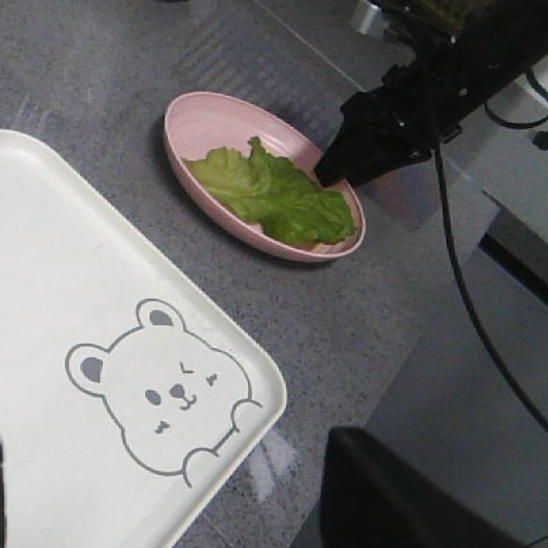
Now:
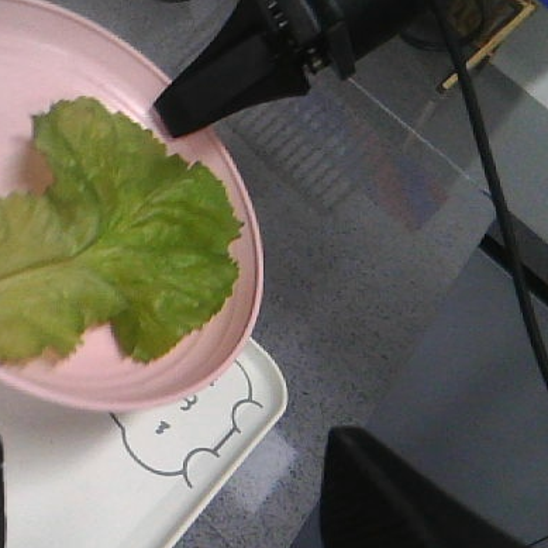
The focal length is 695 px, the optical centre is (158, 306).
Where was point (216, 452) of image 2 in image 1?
[215, 452]
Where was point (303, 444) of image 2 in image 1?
[303, 444]
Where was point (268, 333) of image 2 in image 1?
[267, 332]
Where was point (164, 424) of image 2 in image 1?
[163, 424]
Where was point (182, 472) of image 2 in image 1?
[181, 472]
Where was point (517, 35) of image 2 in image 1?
hidden
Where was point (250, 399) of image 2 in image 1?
[249, 399]
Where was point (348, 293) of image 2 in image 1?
[348, 293]
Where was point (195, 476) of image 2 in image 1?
[194, 476]
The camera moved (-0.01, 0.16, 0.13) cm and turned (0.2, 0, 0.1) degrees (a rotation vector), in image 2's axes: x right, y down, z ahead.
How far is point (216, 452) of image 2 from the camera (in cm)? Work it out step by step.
Same point in image 1: (215, 452)
Lens distortion: small
With the camera's turn undone = (215, 452) rotated by (-0.2, 0, -0.1) degrees = (215, 454)
Parallax in y = 454 − 452 = 2 px, too small to triangulate
Depth by eye ≈ 38.3 cm
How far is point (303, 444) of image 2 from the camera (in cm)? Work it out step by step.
Same point in image 1: (303, 444)
Lens distortion: small
With the camera's turn undone = (303, 444) rotated by (-0.2, 0, -0.1) degrees = (303, 446)
Parallax in y = 446 − 444 = 2 px, too small to triangulate
Depth by eye ≈ 42.4 cm
